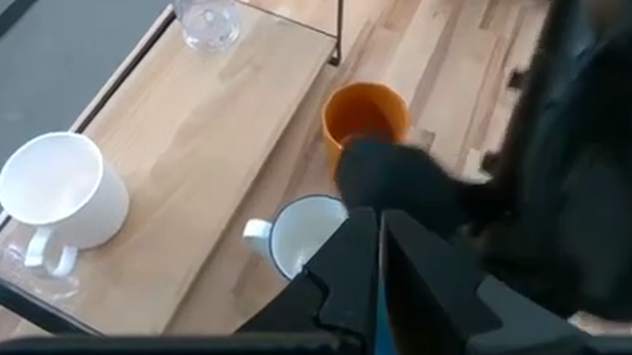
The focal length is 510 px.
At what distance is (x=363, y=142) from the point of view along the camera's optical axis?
0.214m

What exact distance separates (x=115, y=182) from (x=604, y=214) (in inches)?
16.22

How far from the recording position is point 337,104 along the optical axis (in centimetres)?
53.2

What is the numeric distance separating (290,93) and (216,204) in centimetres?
15.4

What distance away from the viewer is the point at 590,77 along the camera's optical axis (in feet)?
0.570

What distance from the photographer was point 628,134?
6.90 inches

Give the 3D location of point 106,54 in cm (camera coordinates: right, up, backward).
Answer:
(-70.2, 41.5, -169.7)

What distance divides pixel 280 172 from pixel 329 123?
0.090 m

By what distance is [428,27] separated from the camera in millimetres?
679

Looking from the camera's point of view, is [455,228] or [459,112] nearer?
[455,228]

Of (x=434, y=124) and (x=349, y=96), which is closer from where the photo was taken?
(x=349, y=96)

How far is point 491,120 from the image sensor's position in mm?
617

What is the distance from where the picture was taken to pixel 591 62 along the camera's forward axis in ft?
0.564

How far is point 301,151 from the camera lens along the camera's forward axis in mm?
599

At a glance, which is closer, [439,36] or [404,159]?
[404,159]

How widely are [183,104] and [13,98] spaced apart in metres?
1.344

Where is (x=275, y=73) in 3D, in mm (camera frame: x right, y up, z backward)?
(-47, 123, -592)

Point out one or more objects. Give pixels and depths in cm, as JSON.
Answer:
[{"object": "handle", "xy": [257, 231], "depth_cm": 45.6}]
